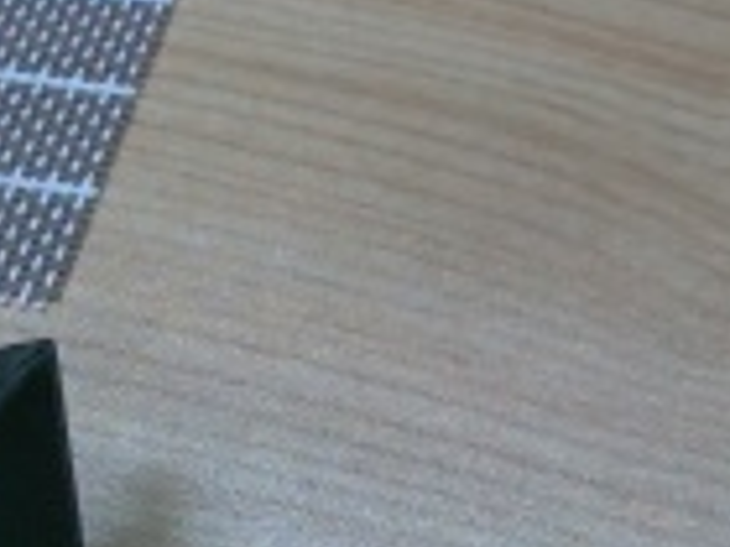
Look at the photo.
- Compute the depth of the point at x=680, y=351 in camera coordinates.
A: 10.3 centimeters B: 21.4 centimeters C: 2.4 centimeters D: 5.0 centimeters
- A: 10.3 centimeters
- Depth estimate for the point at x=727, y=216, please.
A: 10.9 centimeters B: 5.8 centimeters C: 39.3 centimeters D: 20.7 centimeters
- A: 10.9 centimeters
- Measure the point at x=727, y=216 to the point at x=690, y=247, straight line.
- 0.5 centimeters
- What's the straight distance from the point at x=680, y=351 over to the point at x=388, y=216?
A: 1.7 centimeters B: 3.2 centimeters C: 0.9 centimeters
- B: 3.2 centimeters
